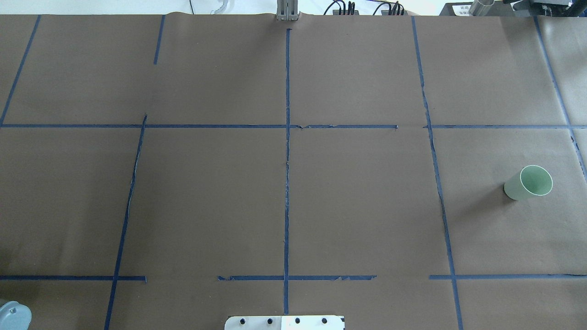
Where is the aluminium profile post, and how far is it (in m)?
(286, 10), 0.993 m
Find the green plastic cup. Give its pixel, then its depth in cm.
(533, 179), 80.3 cm
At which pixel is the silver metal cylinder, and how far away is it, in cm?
(479, 8), 107.7 cm
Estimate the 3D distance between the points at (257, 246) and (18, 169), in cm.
67.1
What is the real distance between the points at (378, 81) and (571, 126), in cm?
55.2
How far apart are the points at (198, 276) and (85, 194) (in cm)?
37.0
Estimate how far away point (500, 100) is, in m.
0.935
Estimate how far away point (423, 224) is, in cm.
79.9
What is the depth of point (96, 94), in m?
0.930
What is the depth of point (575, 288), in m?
0.758
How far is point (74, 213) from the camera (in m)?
0.798
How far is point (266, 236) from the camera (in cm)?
78.9
